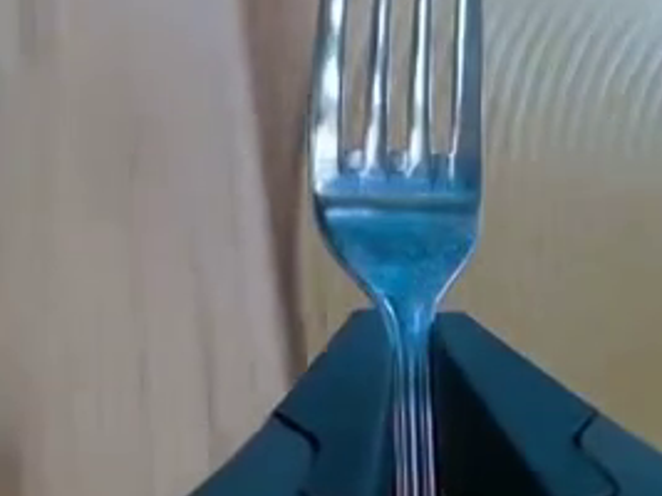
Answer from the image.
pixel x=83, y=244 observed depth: 17.3 cm
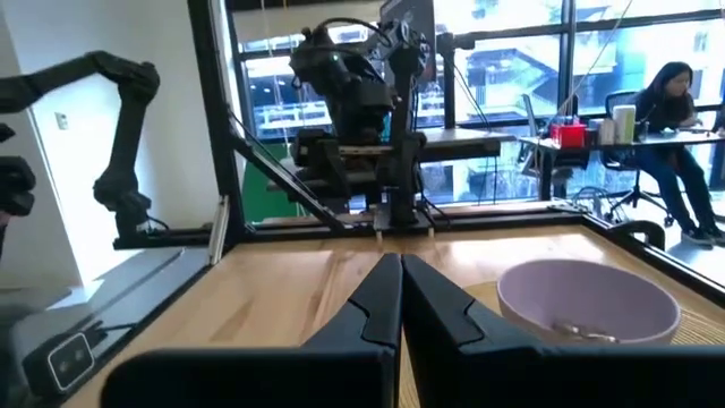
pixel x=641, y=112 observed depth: 235.9 cm
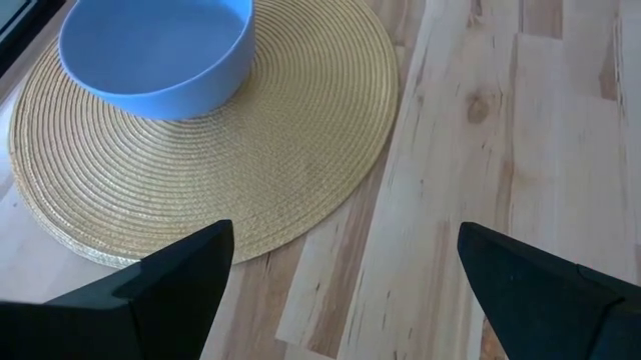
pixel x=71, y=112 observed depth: 31.1 cm
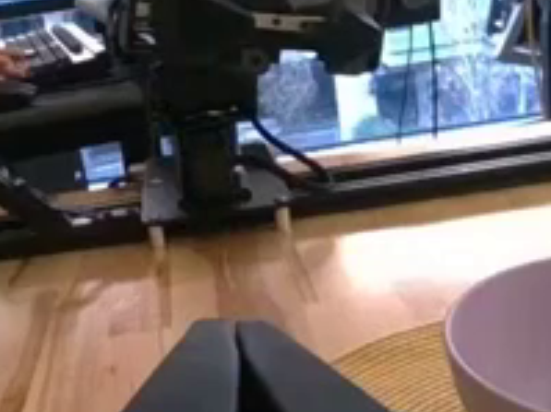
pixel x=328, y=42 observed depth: 58.5 cm
